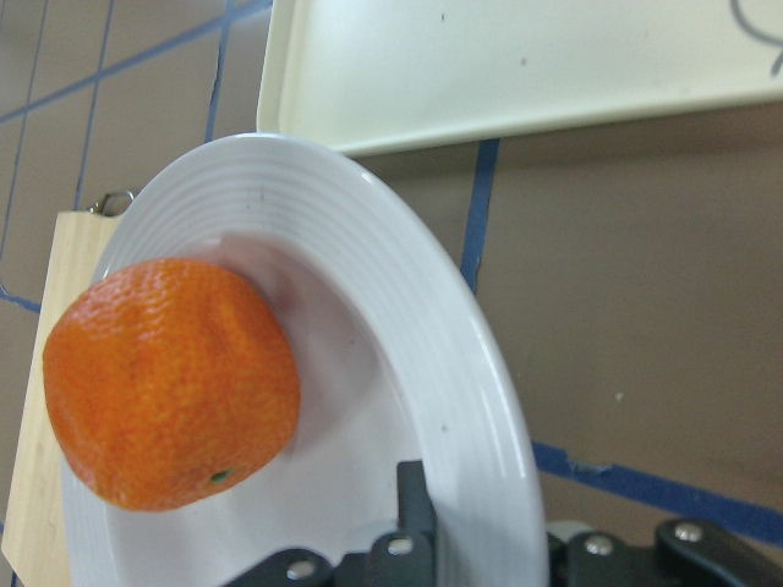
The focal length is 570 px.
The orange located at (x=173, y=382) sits 6.3 in from the camera.
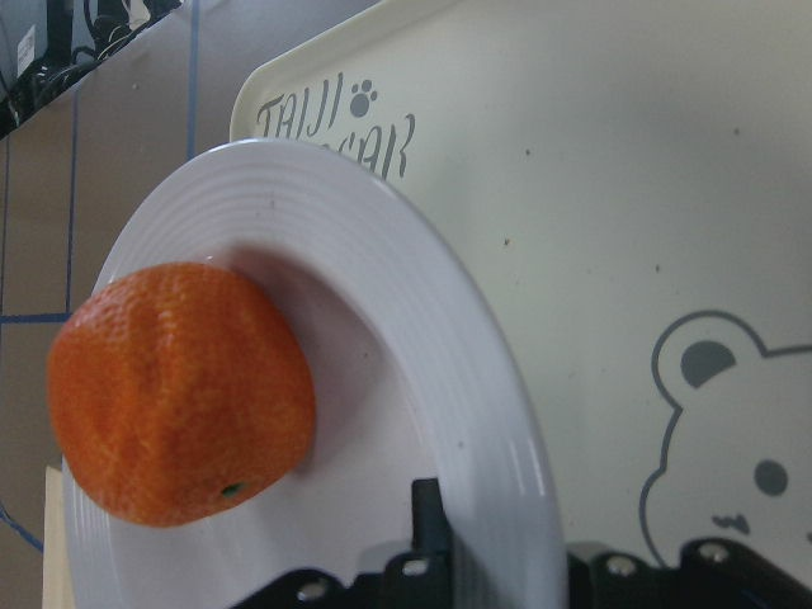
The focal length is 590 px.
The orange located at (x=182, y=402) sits 6.3 in from the camera.
